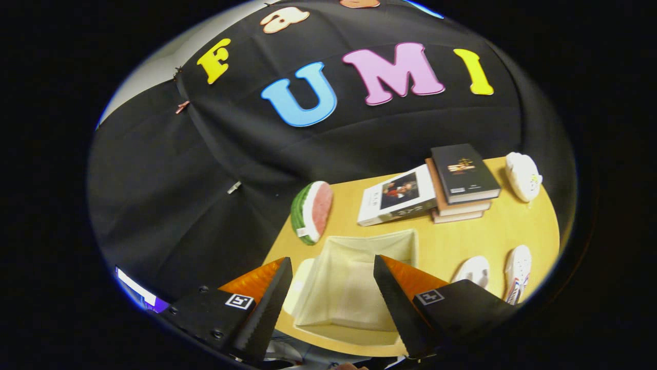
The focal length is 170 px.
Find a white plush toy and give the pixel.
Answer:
(522, 176)

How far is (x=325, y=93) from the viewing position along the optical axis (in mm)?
619

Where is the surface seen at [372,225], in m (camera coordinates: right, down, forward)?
(0.137, 0.135, 0.567)

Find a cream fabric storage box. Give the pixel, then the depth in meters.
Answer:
[354,280], 0.402 meters

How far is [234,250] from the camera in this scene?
888mm

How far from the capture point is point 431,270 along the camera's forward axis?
0.34m

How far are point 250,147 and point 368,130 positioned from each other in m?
0.67

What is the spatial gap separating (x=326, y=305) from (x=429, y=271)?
0.28 m

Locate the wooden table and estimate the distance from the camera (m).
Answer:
(462, 242), 0.349 m

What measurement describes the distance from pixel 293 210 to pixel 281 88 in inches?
25.41

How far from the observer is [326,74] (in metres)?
0.55

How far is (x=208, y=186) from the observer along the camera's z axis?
0.85 m

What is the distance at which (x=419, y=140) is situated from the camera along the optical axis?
67.7cm

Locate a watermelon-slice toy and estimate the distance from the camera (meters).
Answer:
(311, 211), 0.609 meters

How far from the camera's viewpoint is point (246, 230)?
3.310 ft

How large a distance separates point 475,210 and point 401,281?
448 millimetres

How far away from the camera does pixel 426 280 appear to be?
0.288ft

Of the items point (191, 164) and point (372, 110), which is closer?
point (372, 110)

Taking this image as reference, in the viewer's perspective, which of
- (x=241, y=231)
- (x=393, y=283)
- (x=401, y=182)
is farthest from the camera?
(x=241, y=231)

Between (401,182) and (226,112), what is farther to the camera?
(226,112)

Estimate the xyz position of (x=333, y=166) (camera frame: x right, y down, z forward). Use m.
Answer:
(0.001, -0.150, 0.884)

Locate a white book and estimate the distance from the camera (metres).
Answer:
(398, 200), 0.487 metres
